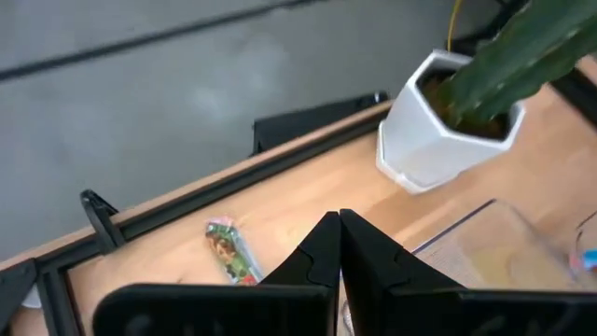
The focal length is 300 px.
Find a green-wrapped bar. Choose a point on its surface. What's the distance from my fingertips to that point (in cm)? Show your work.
Where the fingertips would meet: pixel (329, 223), depth ≈ 11.0 cm
Green-wrapped bar: pixel (229, 251), depth ≈ 34.7 cm
Ahead = object depth - fingertip depth = 34.7 - 11.0 = 23.7 cm
Right of the fingertips ≈ -9.2 cm
Down from the fingertips ≈ 7.4 cm
Distance = sqrt(ahead^2 + right^2 + down^2) = sqrt(23.7^2 + (-9.2)^2 + 7.4^2) = 26.5 cm
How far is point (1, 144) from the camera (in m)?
1.206
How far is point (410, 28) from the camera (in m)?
2.037
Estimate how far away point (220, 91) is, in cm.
152.4
